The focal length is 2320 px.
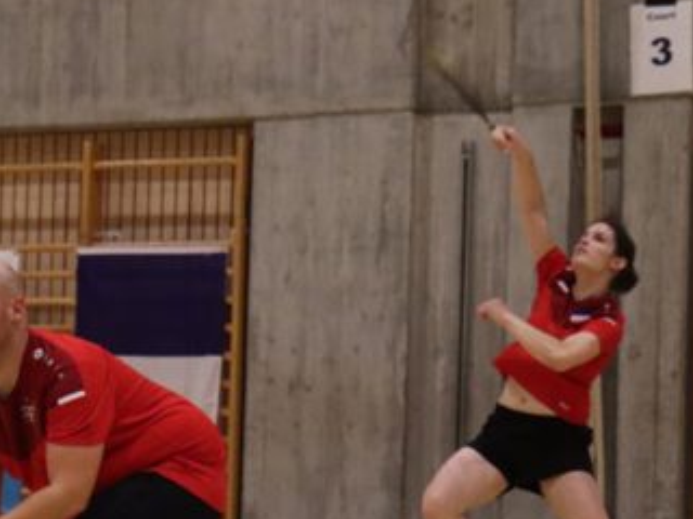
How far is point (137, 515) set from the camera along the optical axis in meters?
7.08

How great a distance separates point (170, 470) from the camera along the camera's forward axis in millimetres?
7251

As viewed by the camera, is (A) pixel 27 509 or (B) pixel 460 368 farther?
(B) pixel 460 368

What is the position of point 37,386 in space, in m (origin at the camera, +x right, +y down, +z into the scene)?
(-0.92, 0.38, 6.85)

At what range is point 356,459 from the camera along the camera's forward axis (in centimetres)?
1522

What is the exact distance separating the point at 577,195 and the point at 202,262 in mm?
2620

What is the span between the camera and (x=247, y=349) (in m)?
15.7

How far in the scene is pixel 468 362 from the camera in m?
15.0

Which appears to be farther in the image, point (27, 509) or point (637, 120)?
point (637, 120)

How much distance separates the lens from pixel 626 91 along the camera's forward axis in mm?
14796

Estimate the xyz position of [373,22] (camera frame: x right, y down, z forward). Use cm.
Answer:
(18, -157, 1554)

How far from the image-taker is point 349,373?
1530 centimetres

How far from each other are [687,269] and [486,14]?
7.15 feet

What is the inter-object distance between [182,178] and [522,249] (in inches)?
106

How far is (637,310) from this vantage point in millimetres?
14649

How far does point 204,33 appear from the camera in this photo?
15.9 meters

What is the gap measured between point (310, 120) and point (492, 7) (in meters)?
1.41

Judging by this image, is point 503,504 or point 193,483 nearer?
point 193,483

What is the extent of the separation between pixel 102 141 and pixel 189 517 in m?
9.39

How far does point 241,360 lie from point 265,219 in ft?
3.19

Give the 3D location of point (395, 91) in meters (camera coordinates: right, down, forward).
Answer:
(0.32, -1.10, 15.41)
